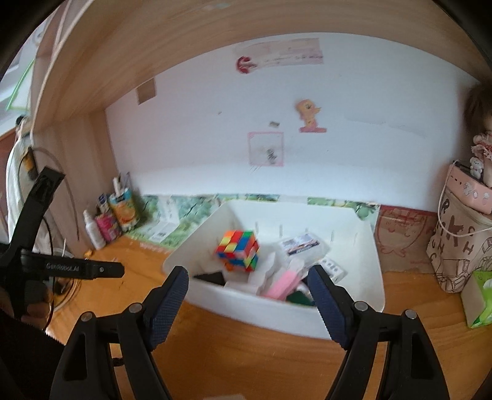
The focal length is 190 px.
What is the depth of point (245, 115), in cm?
33.7
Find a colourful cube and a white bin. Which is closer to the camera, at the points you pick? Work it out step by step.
Colourful cube: pixel (238, 247), depth ≈ 30.9 cm
White bin: pixel (349, 236), depth ≈ 36.8 cm
Comparison: 30.9 < 36.8
Closer to the camera: colourful cube
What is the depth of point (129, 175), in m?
0.55
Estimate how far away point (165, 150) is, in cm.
44.5
